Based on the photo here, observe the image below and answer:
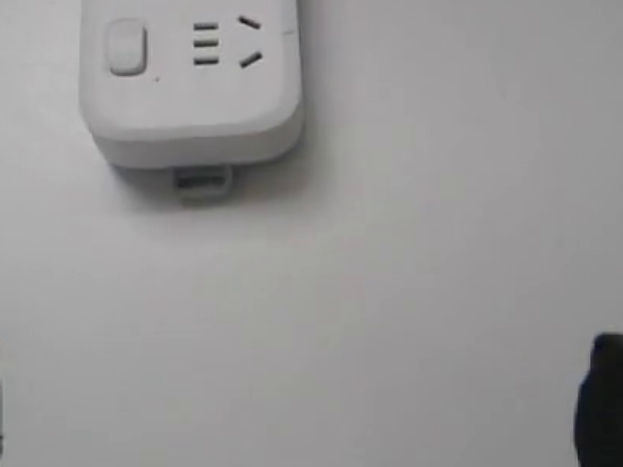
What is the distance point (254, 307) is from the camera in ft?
0.806

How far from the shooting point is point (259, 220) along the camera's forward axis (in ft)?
0.834

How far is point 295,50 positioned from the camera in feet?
0.790

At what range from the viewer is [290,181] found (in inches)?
10.17

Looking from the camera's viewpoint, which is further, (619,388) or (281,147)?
(281,147)

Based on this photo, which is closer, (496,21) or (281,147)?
(281,147)

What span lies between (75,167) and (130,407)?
3.28 inches

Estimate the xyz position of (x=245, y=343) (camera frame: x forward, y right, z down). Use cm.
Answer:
(24.2, -2.1, 3.5)

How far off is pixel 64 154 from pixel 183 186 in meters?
0.044

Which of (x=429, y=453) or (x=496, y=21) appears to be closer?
(x=429, y=453)

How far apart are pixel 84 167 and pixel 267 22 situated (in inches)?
3.12

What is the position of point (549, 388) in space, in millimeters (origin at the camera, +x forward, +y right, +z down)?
(238, 72, 47)

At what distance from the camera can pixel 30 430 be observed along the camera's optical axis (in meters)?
0.234

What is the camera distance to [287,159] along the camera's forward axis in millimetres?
261

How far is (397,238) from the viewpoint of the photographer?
0.252 m

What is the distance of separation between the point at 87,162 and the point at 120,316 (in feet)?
0.182

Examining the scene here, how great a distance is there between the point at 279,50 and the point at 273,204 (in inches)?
1.99

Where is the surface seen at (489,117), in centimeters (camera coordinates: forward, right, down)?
(26.5, 6.1, -4.0)

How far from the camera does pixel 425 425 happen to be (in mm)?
234

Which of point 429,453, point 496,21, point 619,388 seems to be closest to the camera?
point 619,388

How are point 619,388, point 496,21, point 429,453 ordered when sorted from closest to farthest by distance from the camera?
point 619,388 < point 429,453 < point 496,21

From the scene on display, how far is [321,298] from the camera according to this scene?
0.809 ft

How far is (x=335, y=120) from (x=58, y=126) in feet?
0.317
